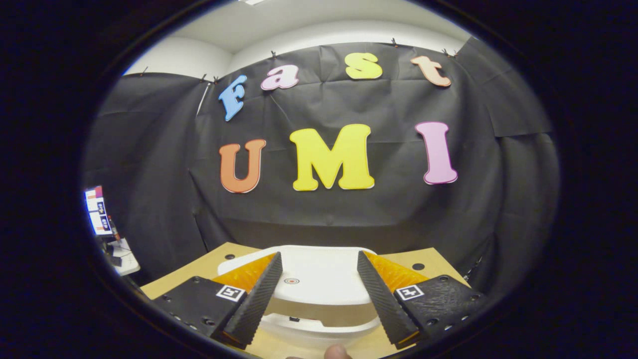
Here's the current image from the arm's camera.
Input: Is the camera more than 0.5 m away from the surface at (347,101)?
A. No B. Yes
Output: B
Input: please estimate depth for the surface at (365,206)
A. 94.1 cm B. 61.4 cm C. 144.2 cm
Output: B
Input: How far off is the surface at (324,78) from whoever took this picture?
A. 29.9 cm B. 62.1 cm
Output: B
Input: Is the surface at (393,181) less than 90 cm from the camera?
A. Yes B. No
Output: A
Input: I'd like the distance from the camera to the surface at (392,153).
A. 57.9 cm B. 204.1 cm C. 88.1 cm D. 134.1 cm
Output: A
